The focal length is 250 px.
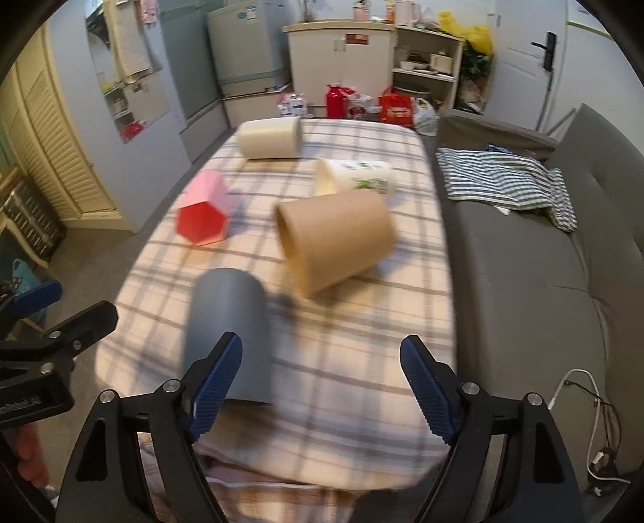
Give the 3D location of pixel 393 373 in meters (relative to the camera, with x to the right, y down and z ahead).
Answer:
(0.060, 0.087, 0.190)

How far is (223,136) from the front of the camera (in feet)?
5.296

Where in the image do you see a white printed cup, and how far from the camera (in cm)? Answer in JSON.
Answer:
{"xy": [353, 176], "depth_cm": 25.0}

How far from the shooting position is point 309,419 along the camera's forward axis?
0.173m

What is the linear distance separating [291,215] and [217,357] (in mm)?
118

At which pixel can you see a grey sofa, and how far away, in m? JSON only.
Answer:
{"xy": [523, 250], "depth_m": 0.494}

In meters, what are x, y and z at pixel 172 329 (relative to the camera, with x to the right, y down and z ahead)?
(-0.157, 0.062, 0.220)

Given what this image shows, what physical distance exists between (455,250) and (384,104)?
1.291 meters

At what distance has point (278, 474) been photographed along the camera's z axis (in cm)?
14.5

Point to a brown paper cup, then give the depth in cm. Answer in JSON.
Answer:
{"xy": [334, 245], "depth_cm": 18.4}

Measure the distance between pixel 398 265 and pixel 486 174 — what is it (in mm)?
680

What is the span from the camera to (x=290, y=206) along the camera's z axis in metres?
0.186

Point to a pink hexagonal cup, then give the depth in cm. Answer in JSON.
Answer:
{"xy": [205, 213], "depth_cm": 25.0}

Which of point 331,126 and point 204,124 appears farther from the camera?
point 204,124

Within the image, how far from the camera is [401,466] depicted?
0.470 ft

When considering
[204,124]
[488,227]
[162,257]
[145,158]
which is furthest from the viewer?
[204,124]

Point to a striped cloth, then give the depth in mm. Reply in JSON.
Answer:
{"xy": [504, 181], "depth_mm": 604}

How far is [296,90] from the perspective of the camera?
58.29 inches

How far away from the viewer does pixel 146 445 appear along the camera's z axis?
0.476ft

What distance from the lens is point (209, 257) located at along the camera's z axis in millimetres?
272

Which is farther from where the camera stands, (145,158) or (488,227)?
(145,158)

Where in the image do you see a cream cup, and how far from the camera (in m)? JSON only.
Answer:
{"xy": [269, 138], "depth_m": 0.338}

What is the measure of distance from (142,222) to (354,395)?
140.5cm
